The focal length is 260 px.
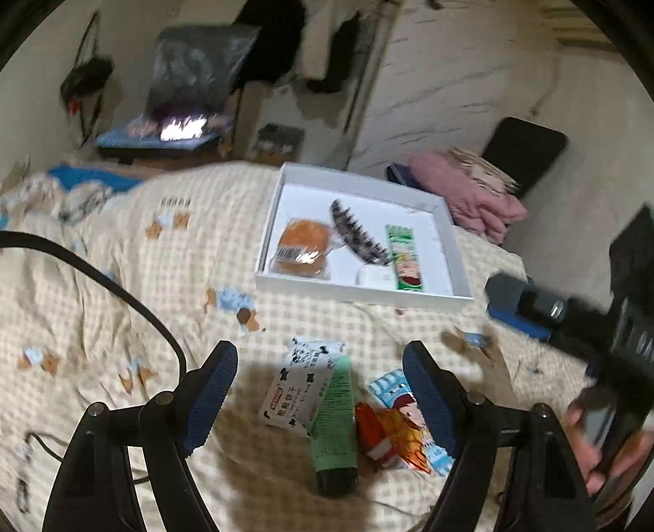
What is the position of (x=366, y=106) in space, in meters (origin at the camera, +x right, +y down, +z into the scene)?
(0.200, -0.793, 1.118)

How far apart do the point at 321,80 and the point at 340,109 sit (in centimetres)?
46.3

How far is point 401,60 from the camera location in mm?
936

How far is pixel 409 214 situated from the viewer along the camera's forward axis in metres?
0.411

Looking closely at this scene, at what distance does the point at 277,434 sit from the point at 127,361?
0.582 ft

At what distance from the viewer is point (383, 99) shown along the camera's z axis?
107.8cm

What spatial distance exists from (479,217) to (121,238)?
87.0cm

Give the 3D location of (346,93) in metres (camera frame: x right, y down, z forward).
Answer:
(0.137, -1.125, 1.442)

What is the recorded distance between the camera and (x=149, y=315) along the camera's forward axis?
0.866 feet

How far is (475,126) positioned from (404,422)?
146.0 cm

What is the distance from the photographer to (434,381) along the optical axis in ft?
0.258

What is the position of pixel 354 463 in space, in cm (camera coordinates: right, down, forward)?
(2.3, 15.4, 16.2)

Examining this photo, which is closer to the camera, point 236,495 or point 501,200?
point 236,495

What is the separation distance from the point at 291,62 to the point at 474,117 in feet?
3.695

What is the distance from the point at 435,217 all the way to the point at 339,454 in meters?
0.379

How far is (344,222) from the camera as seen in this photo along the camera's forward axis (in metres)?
0.348

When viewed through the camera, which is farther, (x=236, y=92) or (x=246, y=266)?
(x=236, y=92)

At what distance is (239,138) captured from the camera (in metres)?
1.660

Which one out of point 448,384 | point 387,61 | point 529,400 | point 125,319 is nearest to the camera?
point 448,384

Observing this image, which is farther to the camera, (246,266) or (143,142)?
(143,142)

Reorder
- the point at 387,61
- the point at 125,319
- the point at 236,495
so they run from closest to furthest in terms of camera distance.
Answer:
the point at 236,495 → the point at 125,319 → the point at 387,61

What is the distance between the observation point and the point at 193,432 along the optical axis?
5.9 cm

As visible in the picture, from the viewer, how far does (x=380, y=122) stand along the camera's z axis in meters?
1.154
